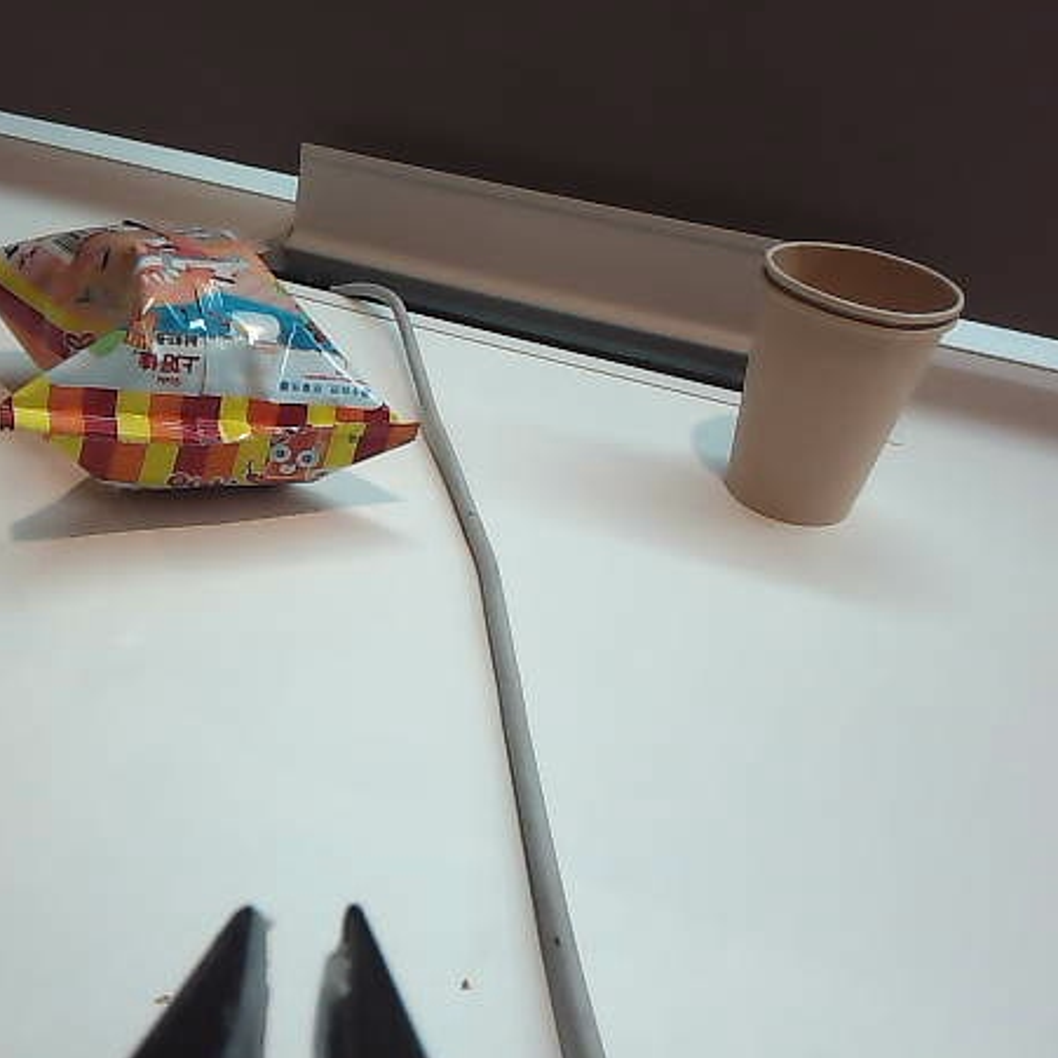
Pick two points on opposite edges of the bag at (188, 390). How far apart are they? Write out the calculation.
Real size ≈ 9.7 cm
Opposite edges: (188, 228), (188, 486)
Apparent size = 486 - 228 = 258 px
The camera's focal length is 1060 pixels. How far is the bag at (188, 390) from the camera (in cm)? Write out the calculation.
Distance from the camera = focal length · real size / apparent size = 1060 · 9.7 / 258 = 39.9 cm
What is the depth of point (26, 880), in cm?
26.3
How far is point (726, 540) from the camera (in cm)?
43.0
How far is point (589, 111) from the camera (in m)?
0.632
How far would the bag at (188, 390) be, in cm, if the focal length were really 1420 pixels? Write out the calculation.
Distance from the camera = focal length · real size / apparent size = 1420 · 9.7 / 258 = 53.4 cm
